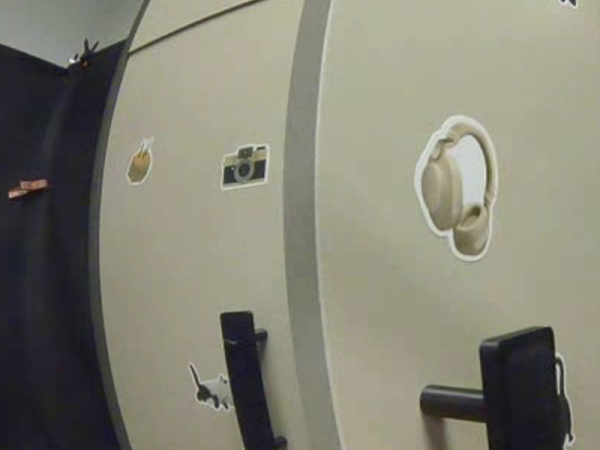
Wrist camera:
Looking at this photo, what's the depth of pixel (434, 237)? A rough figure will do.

I'd estimate 0.15 metres.

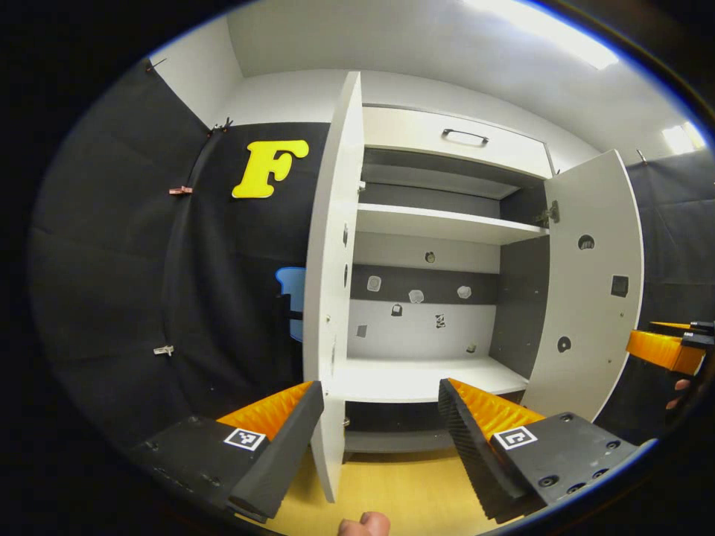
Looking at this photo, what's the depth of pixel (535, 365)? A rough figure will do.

I'd estimate 0.42 metres.

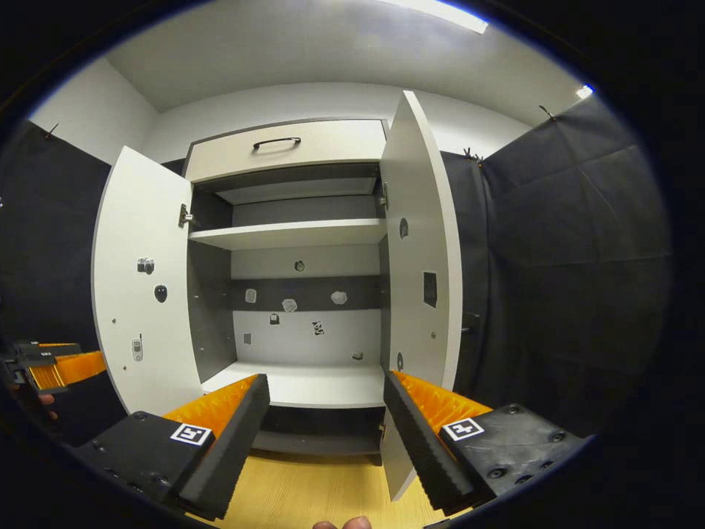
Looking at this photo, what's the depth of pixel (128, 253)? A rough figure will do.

I'd estimate 0.25 metres.

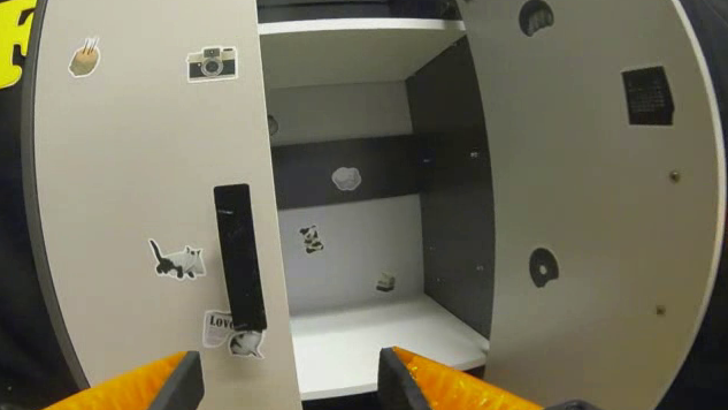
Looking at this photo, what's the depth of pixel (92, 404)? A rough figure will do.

I'd estimate 0.08 metres.

